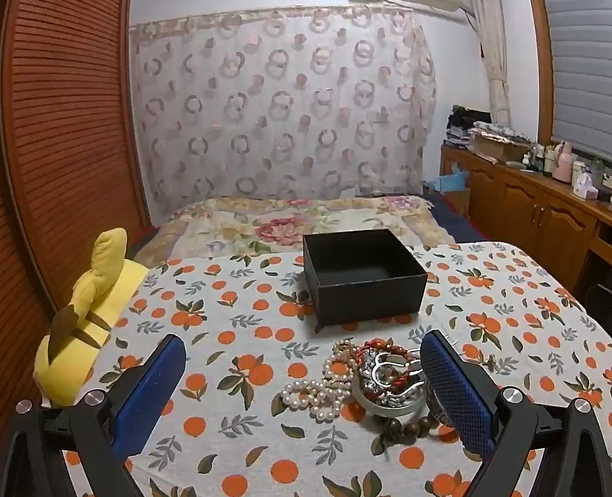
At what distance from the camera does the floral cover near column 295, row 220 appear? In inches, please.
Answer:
~53.0 in
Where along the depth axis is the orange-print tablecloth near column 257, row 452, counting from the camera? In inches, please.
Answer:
~7.5 in
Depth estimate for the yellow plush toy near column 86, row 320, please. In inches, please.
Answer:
~17.3 in
